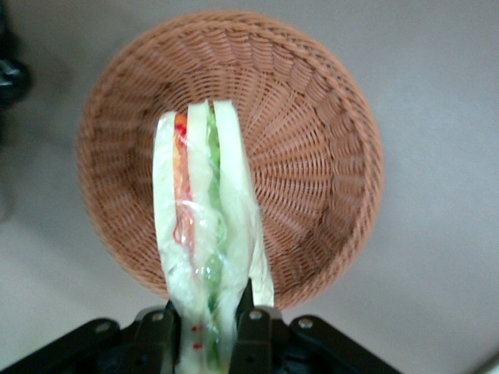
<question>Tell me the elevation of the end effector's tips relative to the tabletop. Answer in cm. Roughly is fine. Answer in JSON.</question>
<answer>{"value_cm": 18}</answer>
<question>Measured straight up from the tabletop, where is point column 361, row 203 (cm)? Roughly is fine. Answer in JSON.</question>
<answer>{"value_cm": 6}</answer>
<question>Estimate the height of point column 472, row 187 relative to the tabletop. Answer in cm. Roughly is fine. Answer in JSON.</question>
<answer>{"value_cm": 0}</answer>
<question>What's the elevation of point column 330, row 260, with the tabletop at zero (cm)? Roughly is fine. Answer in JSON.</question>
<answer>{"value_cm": 5}</answer>
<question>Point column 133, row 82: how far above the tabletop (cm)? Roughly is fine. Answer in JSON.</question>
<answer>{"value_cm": 4}</answer>
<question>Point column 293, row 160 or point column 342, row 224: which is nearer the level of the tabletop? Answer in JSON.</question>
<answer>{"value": "point column 293, row 160"}</answer>
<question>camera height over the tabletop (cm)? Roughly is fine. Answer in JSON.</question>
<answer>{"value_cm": 32}</answer>
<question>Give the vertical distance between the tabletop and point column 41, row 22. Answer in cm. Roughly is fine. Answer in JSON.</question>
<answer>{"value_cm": 0}</answer>
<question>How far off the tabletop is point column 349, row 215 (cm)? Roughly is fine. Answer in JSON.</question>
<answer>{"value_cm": 5}</answer>
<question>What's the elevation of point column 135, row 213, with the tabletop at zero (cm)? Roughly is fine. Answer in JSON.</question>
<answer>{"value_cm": 2}</answer>
